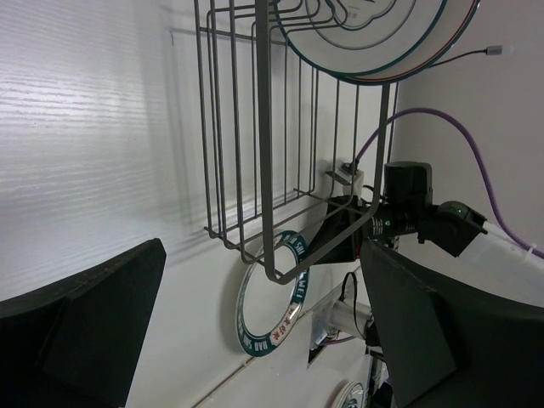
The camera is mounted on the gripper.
What's the approach distance from the fingertips to the plate located at column 380, row 31 (mm)?
roughly 294 mm
Looking at the image, how far left or right of the fingertips is the rack located at column 252, row 197 (mm)?
20 mm left
need to line the fingers up with the plate located at column 380, row 31, which way, left or right?
right
How far ahead along the tool axis is the rack located at column 252, row 197 from the TCP (mm)?
roughly 184 mm
